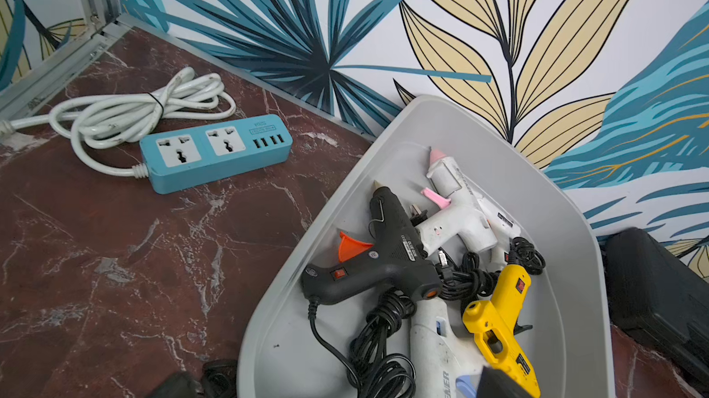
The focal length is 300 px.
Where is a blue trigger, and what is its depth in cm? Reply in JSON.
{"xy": [463, 382], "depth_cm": 31.3}
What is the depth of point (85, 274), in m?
0.256
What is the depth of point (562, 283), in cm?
41.6
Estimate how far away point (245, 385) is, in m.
0.184
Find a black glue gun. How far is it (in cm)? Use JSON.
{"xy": [394, 263], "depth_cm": 31.1}
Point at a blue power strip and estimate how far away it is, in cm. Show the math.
Location: (195, 156)
Edges: (147, 166), (289, 133)
Size in the image = √((289 - 147)² + (166 - 133)²) = 146 px
Real size ≈ 15.7 cm
Distance = focal length · real size / size in the image = 300 · 15.7 / 146 = 32.3 cm
